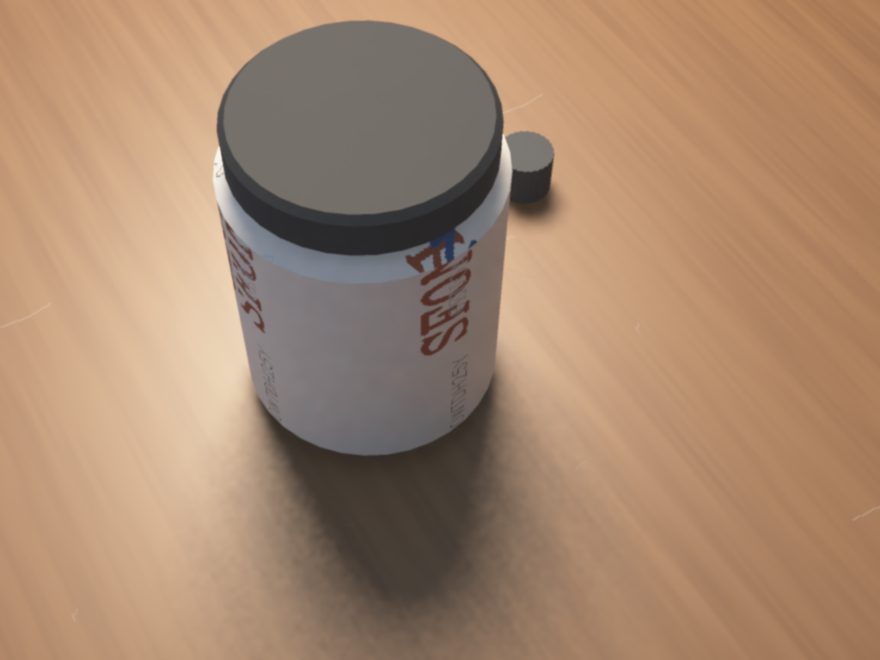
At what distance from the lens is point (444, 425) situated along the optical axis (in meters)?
0.380

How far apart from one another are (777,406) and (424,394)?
11.8 centimetres

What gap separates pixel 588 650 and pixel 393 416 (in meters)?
0.085

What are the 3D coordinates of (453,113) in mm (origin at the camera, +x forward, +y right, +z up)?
(318, 3, 54)

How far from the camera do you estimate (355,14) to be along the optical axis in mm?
505

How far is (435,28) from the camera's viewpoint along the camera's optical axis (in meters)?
0.500

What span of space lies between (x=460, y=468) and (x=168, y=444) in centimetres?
9.0

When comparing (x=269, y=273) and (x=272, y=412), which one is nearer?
(x=269, y=273)

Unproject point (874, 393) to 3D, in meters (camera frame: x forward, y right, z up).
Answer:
(0.402, 0.139, -0.020)

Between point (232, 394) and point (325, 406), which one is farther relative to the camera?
point (232, 394)

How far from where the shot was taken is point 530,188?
44.1 centimetres

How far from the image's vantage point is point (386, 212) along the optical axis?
29.9 centimetres

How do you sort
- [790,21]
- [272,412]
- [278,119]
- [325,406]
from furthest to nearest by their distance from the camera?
[790,21]
[272,412]
[325,406]
[278,119]

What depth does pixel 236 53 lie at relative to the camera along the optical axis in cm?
49.0

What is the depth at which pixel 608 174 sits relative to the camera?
0.456m

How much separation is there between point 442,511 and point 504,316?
0.075 meters

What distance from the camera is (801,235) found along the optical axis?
0.440m

